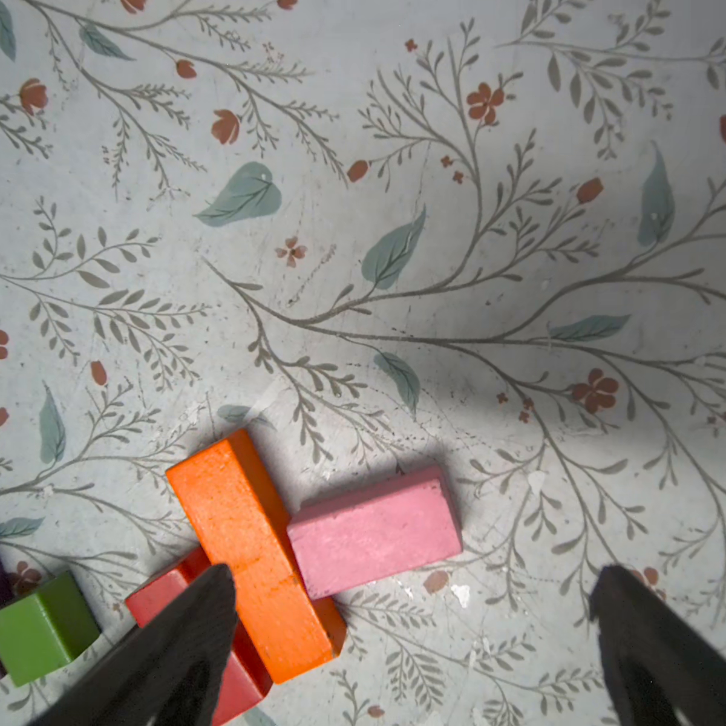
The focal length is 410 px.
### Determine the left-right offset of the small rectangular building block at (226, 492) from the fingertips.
left 7.3 cm

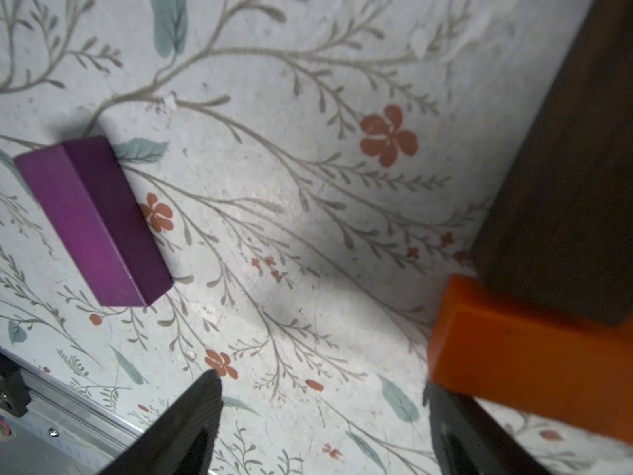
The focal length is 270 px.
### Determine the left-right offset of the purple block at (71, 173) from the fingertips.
left 8.3 cm

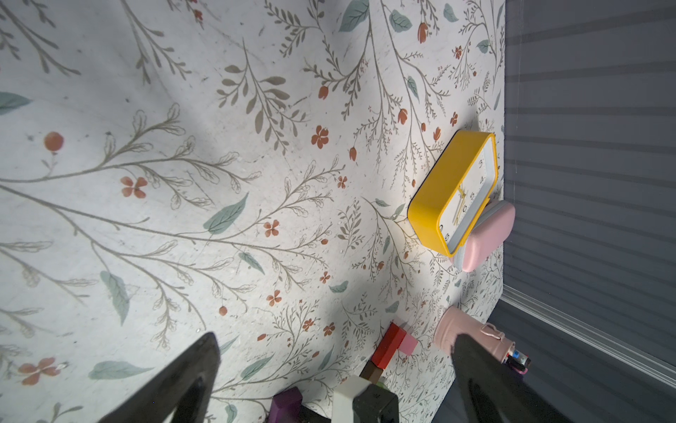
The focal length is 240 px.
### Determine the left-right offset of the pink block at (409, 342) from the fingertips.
right 11.6 cm

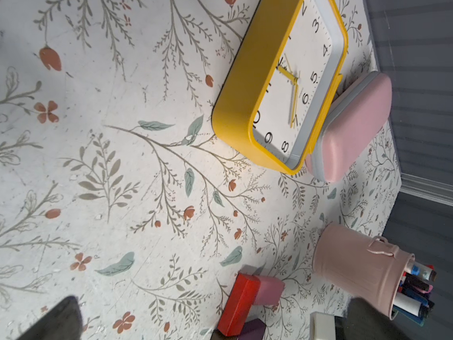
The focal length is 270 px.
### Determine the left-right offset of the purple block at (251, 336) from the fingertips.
right 4.4 cm

